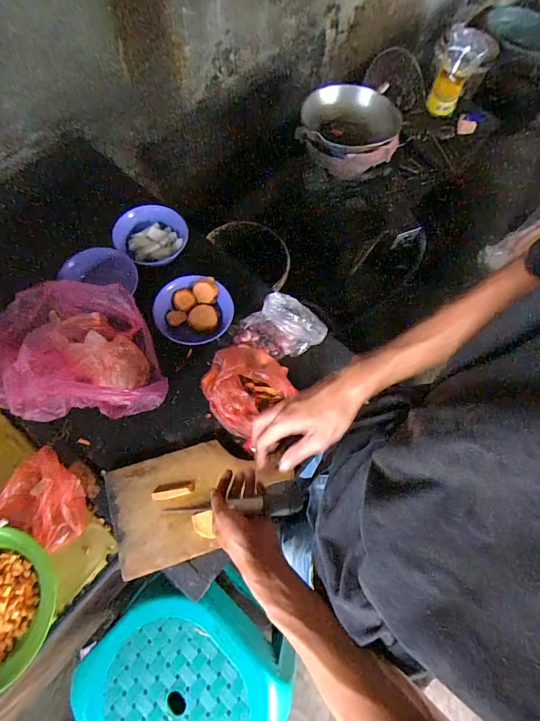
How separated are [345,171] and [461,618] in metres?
1.17

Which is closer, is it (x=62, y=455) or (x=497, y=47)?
(x=62, y=455)

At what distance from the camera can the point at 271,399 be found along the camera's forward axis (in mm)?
677

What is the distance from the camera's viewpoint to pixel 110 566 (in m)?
0.61

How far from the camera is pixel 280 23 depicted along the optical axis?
1.19 m

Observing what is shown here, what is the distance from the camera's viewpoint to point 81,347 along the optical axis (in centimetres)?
57.4

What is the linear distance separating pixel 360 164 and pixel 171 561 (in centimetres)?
112.6

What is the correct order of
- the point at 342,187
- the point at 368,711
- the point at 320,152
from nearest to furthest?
the point at 368,711
the point at 320,152
the point at 342,187

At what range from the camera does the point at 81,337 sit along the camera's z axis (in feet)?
1.97

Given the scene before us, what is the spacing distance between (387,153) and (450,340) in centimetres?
93.8

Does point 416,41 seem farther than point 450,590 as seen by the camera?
Yes

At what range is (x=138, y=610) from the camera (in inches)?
25.93

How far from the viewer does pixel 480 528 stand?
24.2 cm

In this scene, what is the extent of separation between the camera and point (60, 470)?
2.042 feet

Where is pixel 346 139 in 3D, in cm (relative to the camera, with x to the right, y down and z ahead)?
(25.4, -73.5, 126.4)

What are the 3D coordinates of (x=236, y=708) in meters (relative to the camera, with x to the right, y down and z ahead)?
(-0.055, 0.562, 0.614)

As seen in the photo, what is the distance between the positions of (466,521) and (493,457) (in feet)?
0.16

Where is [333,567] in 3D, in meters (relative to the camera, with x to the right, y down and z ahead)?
(0.065, 0.211, 0.388)

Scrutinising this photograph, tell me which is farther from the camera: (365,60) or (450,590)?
(365,60)

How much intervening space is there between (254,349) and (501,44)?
2.55 metres

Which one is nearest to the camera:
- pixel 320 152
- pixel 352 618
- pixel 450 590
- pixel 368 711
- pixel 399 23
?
pixel 450 590

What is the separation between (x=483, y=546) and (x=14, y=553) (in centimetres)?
65.9

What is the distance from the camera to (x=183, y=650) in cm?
63.8
